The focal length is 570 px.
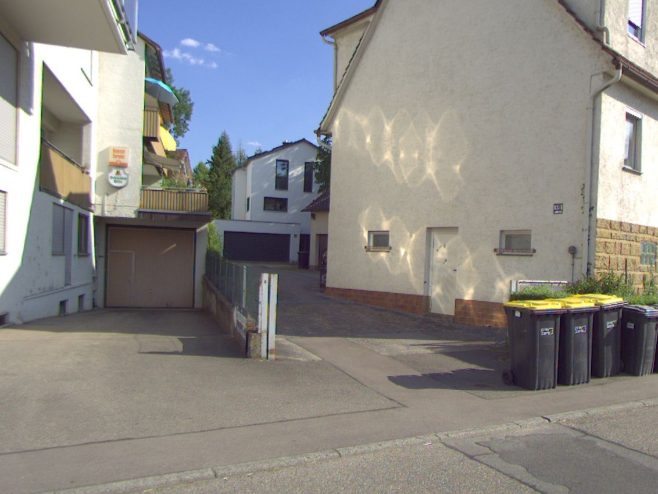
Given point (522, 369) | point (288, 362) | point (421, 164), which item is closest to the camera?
point (522, 369)

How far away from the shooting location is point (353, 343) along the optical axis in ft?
32.9

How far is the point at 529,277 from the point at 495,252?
2.10 meters

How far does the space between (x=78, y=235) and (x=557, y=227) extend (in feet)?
52.0

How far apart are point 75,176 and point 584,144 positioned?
15.0m

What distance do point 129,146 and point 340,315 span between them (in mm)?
12104

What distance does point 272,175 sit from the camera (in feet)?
155

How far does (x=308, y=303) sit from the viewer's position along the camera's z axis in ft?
48.5

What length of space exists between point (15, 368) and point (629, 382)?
7637mm

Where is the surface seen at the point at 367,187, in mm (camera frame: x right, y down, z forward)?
(1062, -1544, 15598)

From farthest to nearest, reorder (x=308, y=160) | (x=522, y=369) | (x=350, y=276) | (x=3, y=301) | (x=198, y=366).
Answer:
(x=308, y=160) → (x=350, y=276) → (x=3, y=301) → (x=198, y=366) → (x=522, y=369)

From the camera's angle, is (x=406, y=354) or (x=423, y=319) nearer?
(x=406, y=354)

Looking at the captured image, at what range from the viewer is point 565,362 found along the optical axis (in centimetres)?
724

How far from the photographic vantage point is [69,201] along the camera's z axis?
17.7m

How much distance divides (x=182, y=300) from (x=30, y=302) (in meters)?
9.49

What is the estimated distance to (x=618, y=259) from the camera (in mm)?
11335

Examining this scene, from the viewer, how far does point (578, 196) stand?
10814mm

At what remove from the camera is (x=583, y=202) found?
1069cm

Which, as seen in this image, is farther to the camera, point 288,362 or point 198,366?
point 288,362

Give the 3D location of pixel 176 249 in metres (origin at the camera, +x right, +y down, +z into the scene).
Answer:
(-5.98, 0.12, 23.32)

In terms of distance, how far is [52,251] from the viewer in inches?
619

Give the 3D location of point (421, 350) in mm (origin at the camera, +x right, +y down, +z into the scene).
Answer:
(1551, 1658, 9402)
